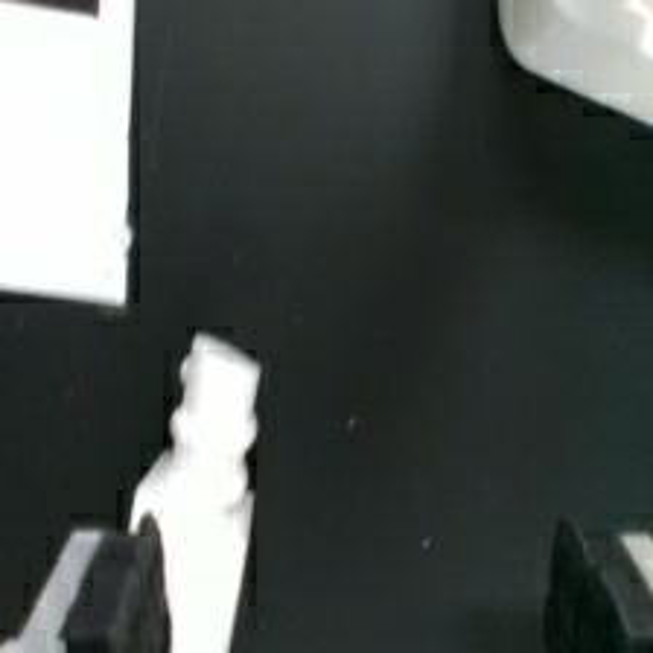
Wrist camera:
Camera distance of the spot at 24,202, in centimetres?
15
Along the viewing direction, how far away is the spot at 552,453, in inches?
7
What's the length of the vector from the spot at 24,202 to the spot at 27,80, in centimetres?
2
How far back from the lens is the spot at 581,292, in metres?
0.17
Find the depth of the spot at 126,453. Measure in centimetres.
15
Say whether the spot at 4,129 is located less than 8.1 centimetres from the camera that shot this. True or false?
false
